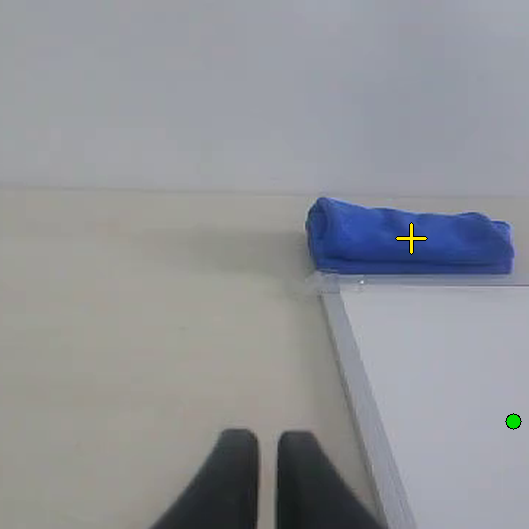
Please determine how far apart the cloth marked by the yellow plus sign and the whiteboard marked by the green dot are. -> Roughly 18.5cm in a straight line.
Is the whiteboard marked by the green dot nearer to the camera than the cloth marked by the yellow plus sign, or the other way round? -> I'd say the whiteboard.
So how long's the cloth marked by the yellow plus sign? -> Looks like 16.3cm.
